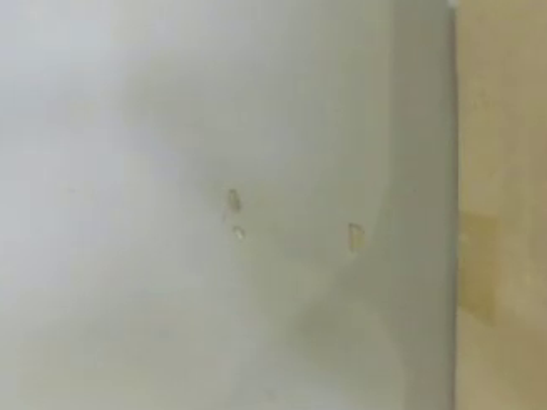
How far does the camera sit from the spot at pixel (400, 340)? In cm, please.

Its depth is about 28.5 centimeters.

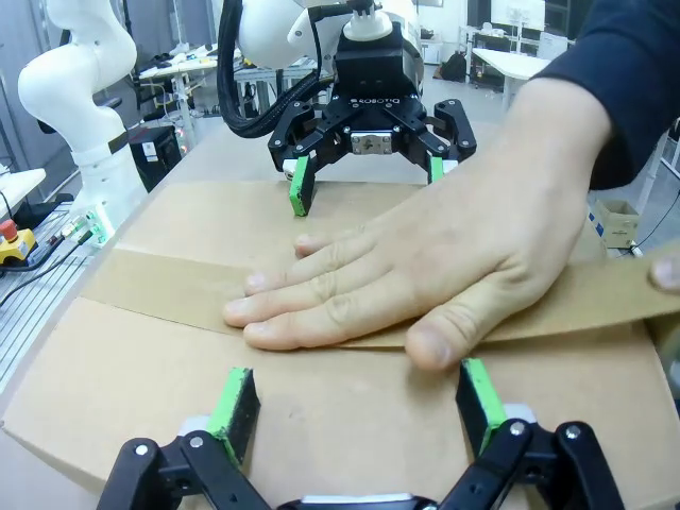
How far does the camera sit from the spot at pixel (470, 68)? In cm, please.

Its depth is about 396.0 centimeters.

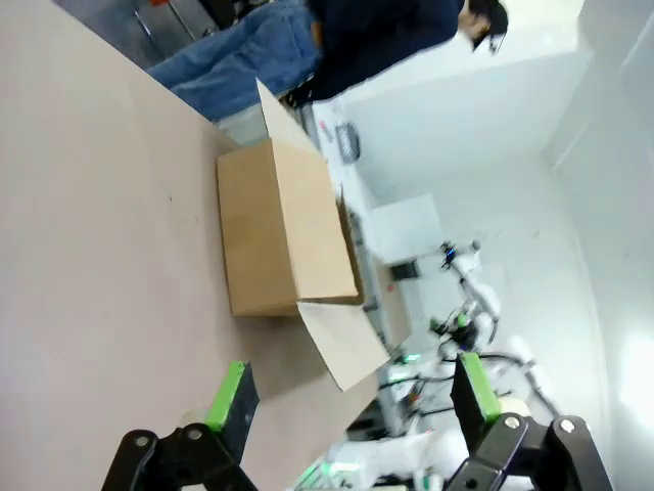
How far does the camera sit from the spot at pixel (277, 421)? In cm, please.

Its depth is about 52.1 centimeters.

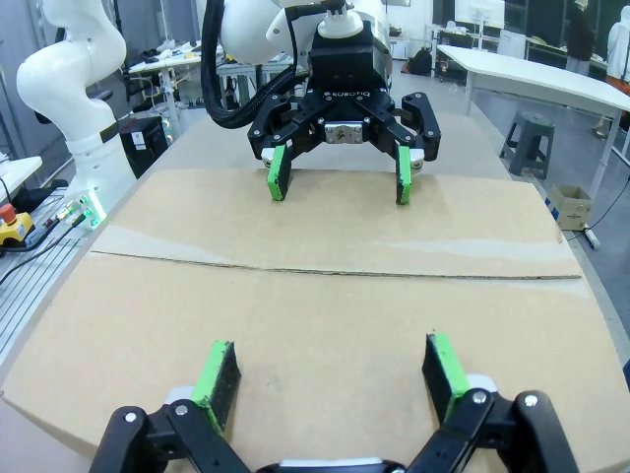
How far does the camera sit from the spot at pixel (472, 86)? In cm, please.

Its depth is about 120.2 centimeters.

